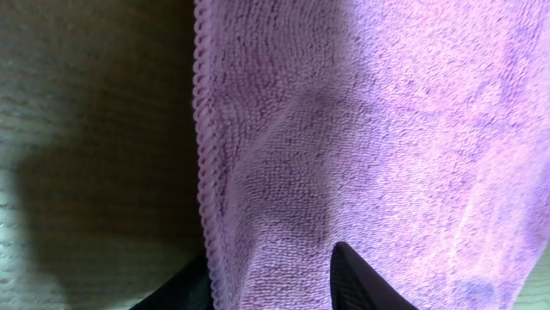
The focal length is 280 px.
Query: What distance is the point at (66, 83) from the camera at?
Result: 2.6in
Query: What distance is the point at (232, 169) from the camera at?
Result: 3.5in
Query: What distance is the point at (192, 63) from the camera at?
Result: 3.0in
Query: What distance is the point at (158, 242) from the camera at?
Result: 3.3in
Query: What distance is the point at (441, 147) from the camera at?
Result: 5.3in
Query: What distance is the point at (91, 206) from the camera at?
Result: 2.9in
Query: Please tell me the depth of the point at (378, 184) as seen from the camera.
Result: 4.8in
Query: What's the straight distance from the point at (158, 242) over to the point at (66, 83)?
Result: 2.0in
